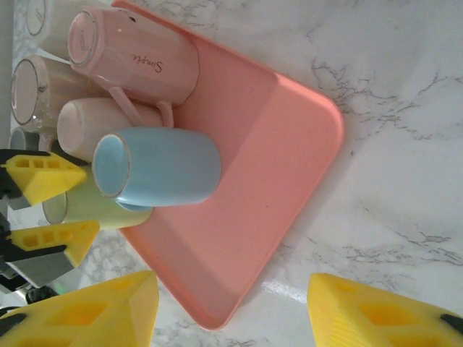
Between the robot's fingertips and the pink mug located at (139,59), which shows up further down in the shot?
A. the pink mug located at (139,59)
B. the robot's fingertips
B
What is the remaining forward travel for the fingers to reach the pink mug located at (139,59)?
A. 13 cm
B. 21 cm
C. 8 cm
B
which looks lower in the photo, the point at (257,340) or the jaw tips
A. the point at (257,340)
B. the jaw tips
A
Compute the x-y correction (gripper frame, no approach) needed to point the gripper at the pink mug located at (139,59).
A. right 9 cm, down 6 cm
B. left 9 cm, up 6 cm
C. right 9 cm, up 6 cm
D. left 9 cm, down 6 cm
B
